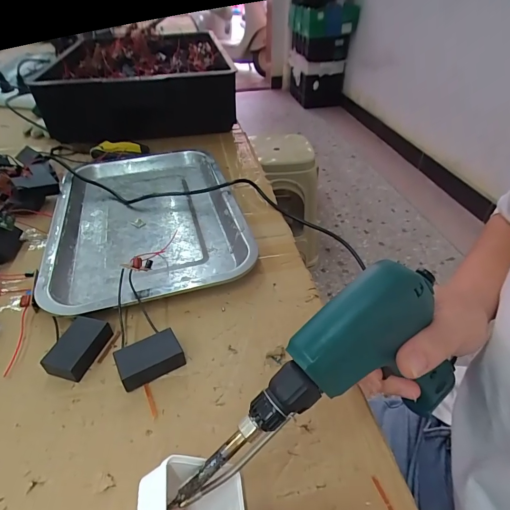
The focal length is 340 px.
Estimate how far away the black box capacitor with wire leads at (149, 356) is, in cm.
27.0
